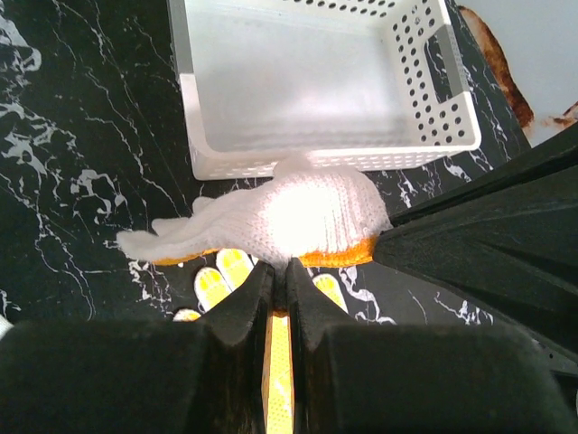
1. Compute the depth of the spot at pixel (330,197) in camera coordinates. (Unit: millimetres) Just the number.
142
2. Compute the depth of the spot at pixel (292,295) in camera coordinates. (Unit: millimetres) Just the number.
102
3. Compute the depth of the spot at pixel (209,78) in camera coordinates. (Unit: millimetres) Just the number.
345
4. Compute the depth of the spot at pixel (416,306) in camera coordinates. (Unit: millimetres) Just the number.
393
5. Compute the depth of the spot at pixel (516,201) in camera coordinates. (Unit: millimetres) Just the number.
103
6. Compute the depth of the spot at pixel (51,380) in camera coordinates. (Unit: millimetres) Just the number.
31
